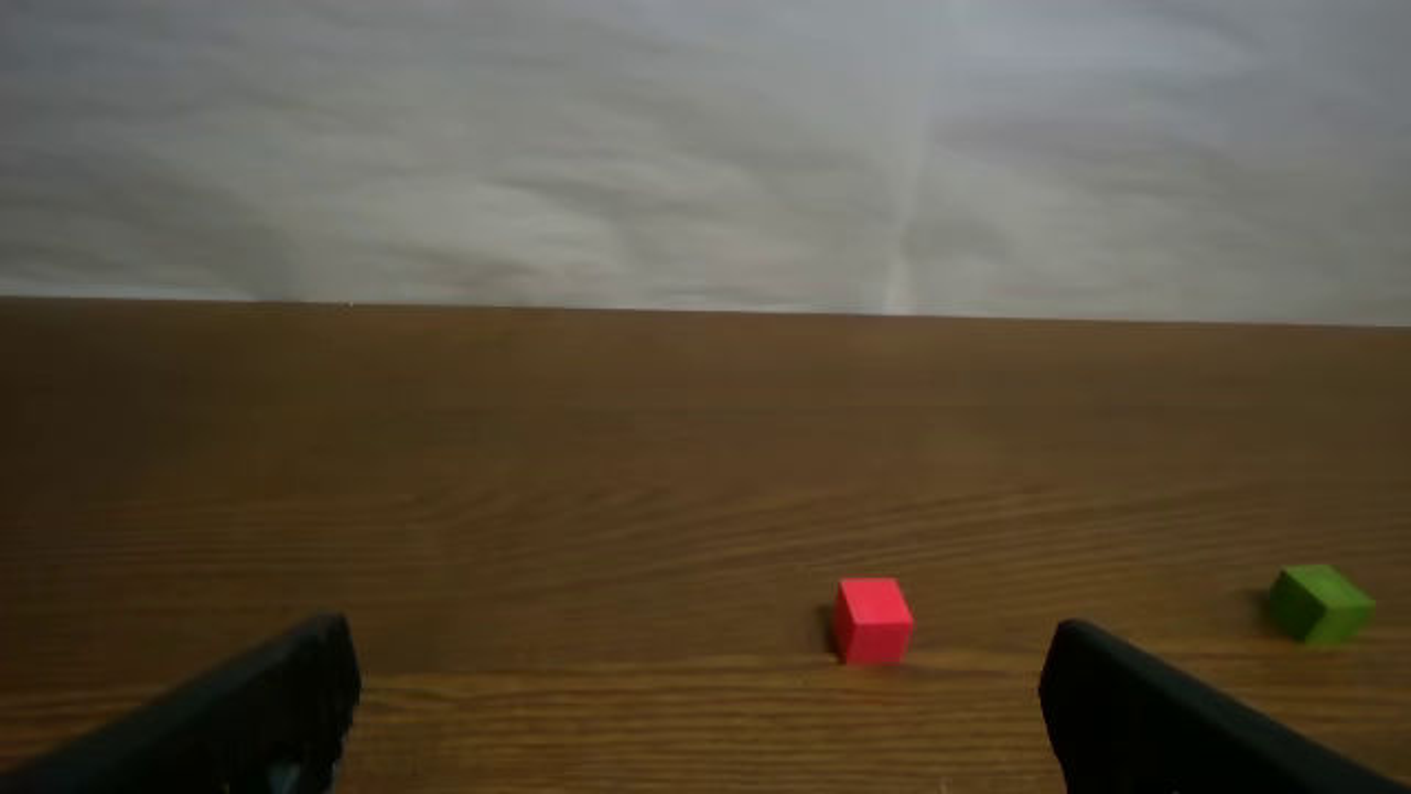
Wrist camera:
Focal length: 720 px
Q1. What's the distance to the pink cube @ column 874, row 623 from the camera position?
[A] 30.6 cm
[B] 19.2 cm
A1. A

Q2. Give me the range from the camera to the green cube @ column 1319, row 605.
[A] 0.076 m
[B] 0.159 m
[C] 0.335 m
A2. C

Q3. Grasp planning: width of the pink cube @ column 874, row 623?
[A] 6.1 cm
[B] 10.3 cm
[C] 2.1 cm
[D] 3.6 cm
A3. D

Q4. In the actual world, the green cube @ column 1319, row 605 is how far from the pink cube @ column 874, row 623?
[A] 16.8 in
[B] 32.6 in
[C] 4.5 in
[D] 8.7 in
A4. D

